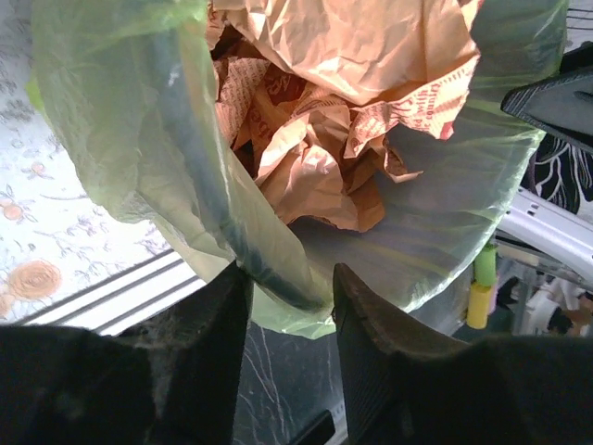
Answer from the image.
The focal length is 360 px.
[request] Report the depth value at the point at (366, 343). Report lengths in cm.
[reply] 8.0 cm
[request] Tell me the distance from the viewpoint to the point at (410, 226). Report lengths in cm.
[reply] 24.6 cm
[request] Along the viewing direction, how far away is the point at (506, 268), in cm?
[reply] 114.7 cm
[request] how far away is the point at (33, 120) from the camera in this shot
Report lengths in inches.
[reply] 11.4 in
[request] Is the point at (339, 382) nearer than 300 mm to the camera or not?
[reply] nope
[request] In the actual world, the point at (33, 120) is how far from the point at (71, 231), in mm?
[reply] 101 mm
